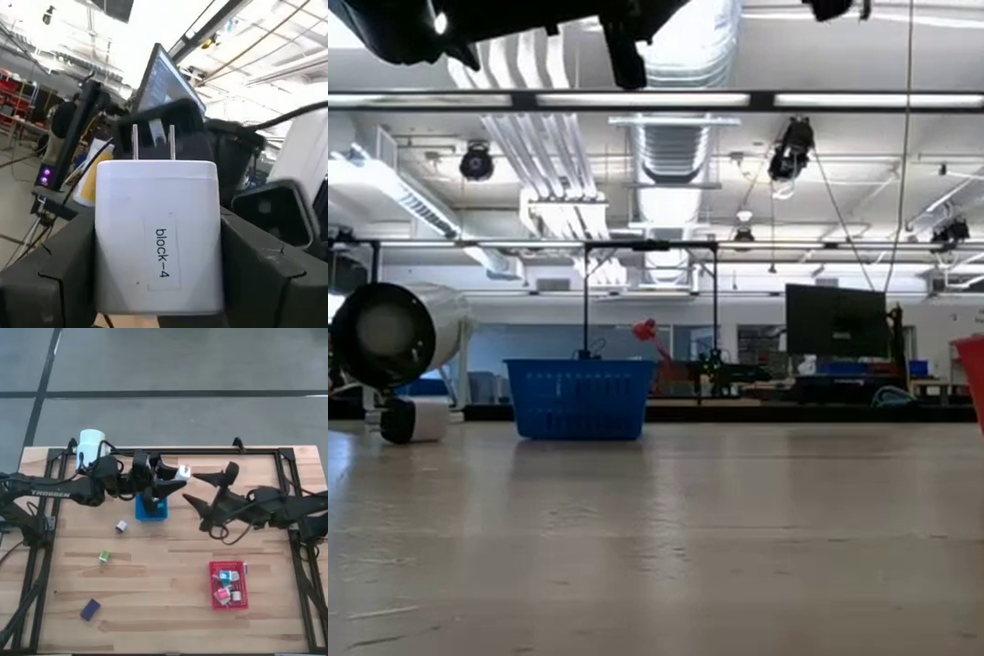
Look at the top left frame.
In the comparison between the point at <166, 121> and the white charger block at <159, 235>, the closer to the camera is the white charger block at <159, 235>.
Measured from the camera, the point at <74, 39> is 4732 mm away.
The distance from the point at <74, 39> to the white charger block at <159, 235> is 5301 mm.
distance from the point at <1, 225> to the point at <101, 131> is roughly 2202 mm
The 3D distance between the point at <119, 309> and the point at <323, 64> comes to 4299 mm.
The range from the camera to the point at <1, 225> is 2599 mm.
